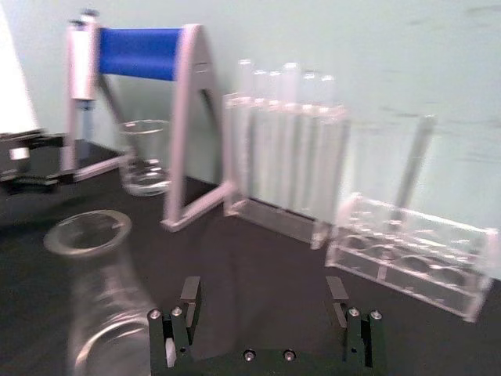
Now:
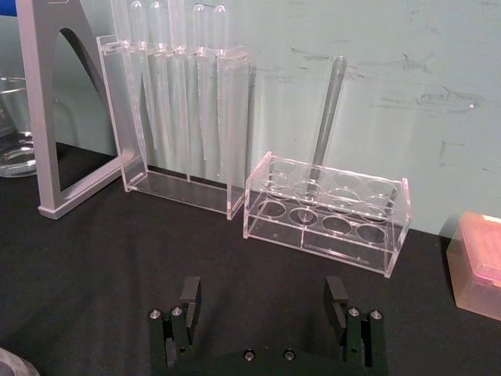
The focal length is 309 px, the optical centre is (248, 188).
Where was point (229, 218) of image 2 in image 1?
[313, 247]
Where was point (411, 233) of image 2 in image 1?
[497, 284]
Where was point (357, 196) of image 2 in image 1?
[439, 240]
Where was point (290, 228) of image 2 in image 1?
[371, 262]
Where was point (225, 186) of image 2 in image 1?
[312, 218]
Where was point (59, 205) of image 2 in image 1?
[178, 221]
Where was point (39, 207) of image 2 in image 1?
[161, 221]
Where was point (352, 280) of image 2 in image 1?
[431, 317]
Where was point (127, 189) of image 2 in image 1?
[228, 213]
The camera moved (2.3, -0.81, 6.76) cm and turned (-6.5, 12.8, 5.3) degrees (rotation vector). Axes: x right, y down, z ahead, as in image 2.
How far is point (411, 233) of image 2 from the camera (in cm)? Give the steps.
In image 1: (497, 284)
Lens distortion: small
Without the rotation = (497, 284) rotated by (6.5, -12.8, -5.3) degrees = (400, 220)
Disparity in y = 220 − 233 = -13 px
Pixels from centre = 220 − 188 = 32 px
Depth = (focal length × move down − pixels from centre × move ahead) ÷ disparity = (309 × (-0.81) − 32 × 6.76) ÷ (-13) = (-250.29 − 216.32) ÷ (-13) = -466.61 ÷ (-13) = 35.9 cm
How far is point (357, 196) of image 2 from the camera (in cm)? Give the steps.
In image 1: (439, 240)
Lens distortion: small
Without the rotation = (439, 240) rotated by (6.5, -12.8, -5.3) degrees = (355, 188)
Disparity in y = 188 − 196 = -8 px, too small to triangulate
Estimated depth ≈ 35.6 cm
